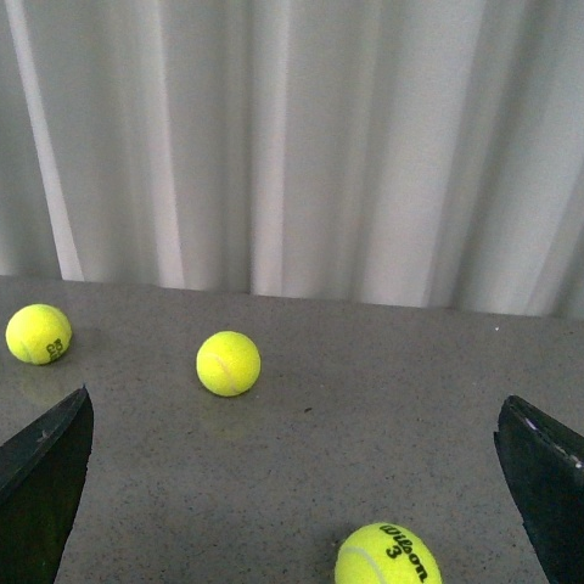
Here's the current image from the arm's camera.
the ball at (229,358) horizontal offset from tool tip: 2.8 cm to the left
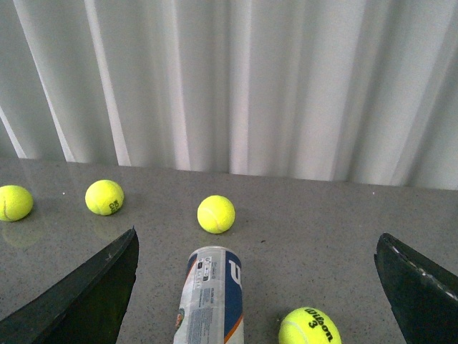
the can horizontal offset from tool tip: 2.9 cm to the left
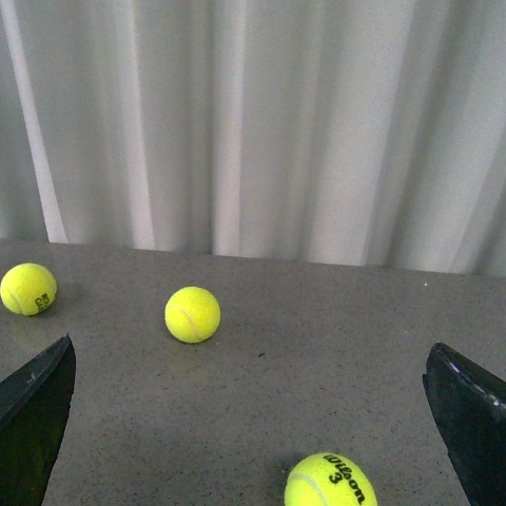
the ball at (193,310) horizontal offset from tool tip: 2.8 cm to the left
